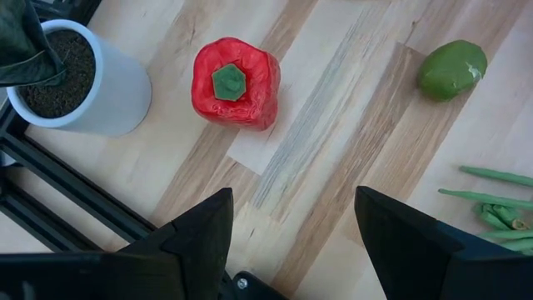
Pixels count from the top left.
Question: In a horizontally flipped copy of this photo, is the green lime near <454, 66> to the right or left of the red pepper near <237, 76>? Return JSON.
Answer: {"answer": "left"}

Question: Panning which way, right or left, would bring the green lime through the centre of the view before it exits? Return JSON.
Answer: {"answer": "right"}

